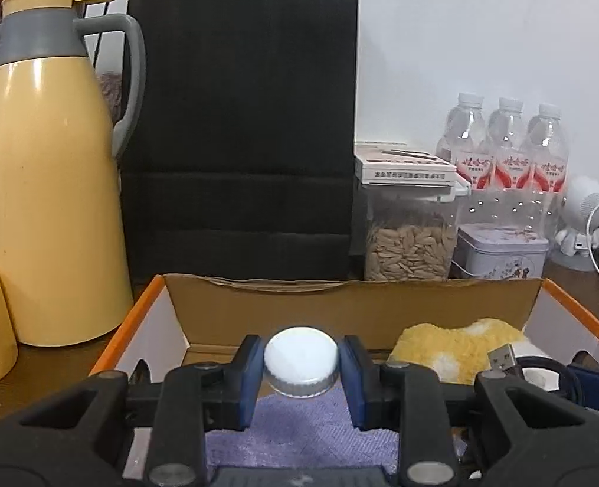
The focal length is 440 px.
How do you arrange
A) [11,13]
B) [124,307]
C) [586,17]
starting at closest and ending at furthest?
1. [11,13]
2. [124,307]
3. [586,17]

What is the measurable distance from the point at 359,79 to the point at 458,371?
40.0 cm

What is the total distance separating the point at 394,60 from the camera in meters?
0.53

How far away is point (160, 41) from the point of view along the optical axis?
42.2 centimetres

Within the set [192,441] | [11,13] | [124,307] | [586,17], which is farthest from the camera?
[586,17]

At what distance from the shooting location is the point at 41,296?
1.083 feet

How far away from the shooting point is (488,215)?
54.3cm

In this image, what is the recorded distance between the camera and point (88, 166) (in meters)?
0.34

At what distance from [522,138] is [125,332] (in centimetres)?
54.9

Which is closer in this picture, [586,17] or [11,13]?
[11,13]

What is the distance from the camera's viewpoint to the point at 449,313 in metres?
0.35

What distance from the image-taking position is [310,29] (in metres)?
0.41

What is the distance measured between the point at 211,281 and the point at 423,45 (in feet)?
1.36

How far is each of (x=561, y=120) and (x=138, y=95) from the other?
1.877ft

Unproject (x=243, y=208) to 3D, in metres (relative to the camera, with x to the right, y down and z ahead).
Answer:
(-0.060, -0.038, 0.471)

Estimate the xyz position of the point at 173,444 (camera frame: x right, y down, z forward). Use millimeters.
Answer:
(-22, 35, 69)

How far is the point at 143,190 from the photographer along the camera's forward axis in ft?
1.53

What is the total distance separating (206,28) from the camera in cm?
41.8

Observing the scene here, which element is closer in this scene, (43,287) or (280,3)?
(43,287)

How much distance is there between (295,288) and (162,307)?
0.10 meters

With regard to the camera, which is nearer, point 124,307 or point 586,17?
point 124,307

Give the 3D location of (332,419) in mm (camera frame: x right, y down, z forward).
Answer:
(19, 103, 243)

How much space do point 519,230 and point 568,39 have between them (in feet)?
1.02
